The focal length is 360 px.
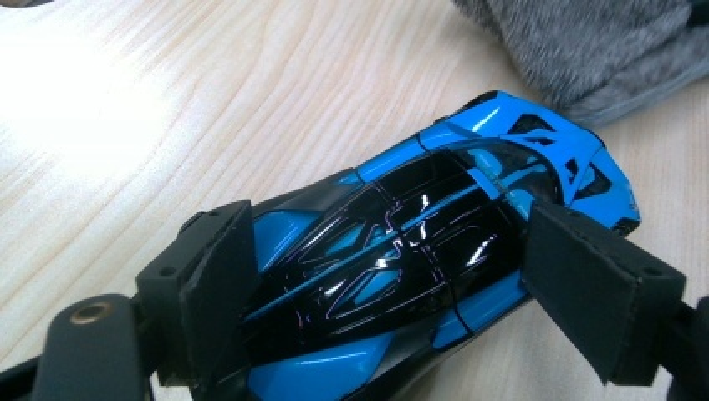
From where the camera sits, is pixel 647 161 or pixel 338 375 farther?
pixel 647 161

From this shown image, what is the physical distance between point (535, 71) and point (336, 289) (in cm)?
12.8

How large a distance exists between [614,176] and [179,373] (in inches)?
5.46

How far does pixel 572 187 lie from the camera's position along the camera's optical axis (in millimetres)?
109

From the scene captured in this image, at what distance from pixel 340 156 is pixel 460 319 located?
8.6 centimetres

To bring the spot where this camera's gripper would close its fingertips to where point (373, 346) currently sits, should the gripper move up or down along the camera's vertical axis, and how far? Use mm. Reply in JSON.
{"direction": "down", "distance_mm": 25}

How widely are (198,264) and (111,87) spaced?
0.496 feet

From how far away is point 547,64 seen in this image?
147mm

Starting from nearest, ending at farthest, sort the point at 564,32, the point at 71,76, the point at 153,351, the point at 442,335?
the point at 153,351 → the point at 442,335 → the point at 564,32 → the point at 71,76

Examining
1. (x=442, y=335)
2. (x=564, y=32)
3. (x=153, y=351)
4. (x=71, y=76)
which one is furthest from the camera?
(x=71, y=76)

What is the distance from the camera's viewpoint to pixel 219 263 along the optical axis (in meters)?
0.07

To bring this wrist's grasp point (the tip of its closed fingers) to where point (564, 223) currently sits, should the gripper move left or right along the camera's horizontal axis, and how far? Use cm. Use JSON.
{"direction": "right", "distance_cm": 3.5}

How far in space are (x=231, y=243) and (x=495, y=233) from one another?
2.48 inches

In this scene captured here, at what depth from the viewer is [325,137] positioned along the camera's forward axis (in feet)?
0.51

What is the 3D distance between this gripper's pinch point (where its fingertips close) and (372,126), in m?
0.06

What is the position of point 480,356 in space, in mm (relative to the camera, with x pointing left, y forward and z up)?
(-40, 114, -49)

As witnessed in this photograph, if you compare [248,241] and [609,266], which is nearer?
[609,266]

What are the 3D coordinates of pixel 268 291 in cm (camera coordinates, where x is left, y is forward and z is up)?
(2.0, 8.6, -2.1)

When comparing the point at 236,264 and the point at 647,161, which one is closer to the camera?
the point at 236,264

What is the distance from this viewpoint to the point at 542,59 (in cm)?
14.7

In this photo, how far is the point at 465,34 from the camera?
188 millimetres

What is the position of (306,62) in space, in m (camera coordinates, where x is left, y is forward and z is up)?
(0.024, 0.179, 0.068)

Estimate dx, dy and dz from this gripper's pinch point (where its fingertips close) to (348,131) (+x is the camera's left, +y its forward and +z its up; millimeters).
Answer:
(12, 45, 38)

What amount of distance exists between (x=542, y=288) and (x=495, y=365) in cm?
4.4

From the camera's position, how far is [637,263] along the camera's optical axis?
62mm

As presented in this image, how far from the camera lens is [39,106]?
0.17 m

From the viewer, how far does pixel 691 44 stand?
0.475 feet
